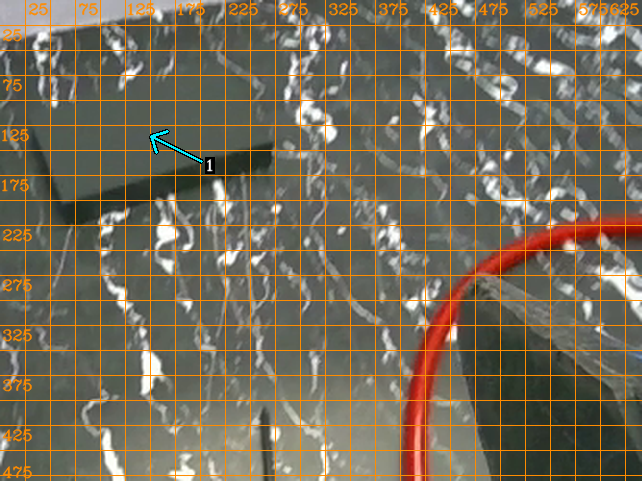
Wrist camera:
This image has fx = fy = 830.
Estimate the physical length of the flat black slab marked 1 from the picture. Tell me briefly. Around 17 centimetres, longest side.
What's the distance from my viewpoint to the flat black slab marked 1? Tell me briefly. 61 centimetres or so.
